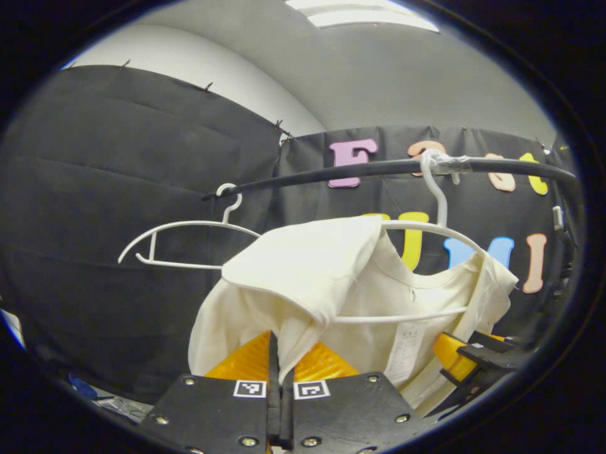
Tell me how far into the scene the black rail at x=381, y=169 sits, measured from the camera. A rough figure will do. The depth is 22 centimeters.
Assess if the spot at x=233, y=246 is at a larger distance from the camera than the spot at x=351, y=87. No.
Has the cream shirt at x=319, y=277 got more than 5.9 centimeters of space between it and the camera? Yes.
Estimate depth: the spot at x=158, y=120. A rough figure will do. Somewhere near 64 centimeters.
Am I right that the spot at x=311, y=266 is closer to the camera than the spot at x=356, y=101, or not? Yes.
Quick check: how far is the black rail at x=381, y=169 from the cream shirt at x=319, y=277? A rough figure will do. Approximately 17 centimeters.
